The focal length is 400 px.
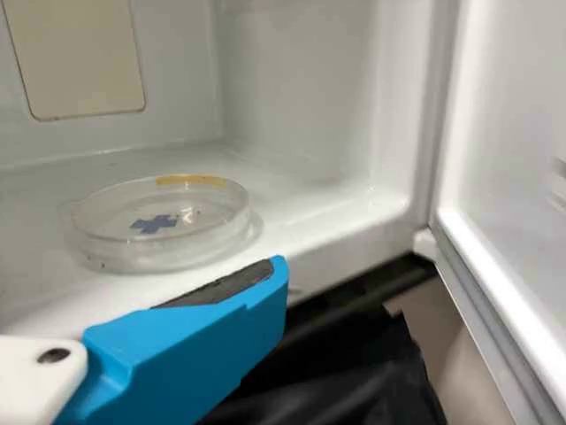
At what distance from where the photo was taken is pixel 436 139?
0.25 m

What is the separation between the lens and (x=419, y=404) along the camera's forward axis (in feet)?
0.74

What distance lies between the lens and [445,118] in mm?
248

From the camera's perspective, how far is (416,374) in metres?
0.23
